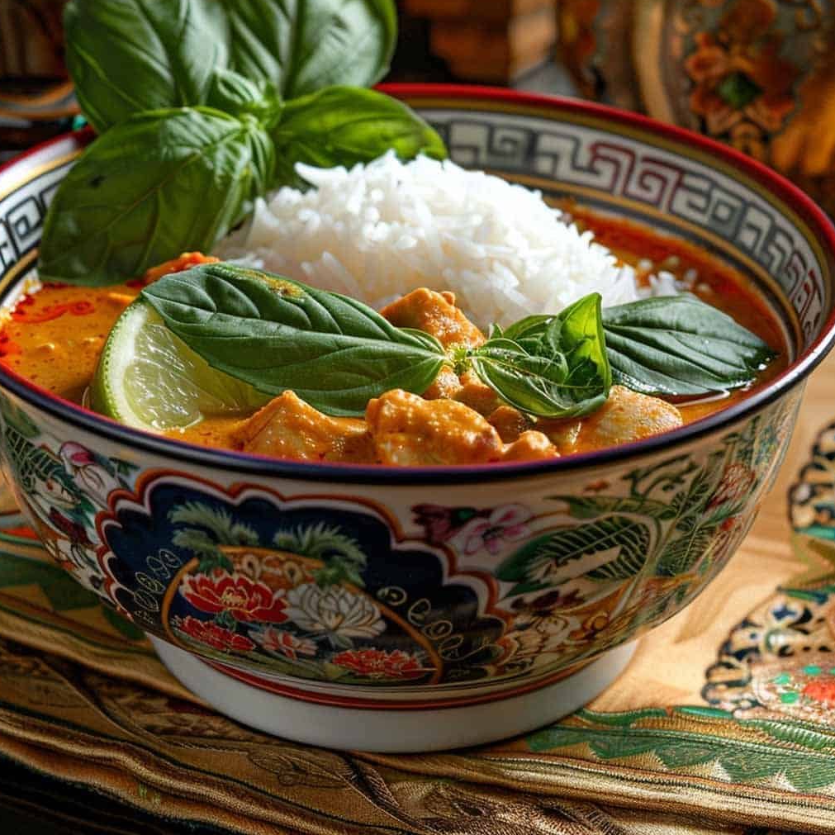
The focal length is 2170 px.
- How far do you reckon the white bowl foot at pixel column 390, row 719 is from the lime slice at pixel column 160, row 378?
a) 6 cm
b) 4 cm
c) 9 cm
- c
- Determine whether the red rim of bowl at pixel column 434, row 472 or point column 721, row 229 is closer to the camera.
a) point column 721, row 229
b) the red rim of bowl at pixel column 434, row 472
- b
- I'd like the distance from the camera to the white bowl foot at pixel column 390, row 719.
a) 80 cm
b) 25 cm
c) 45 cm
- c
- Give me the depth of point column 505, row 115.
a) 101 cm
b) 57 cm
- b
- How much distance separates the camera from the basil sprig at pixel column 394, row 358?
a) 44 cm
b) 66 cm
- a
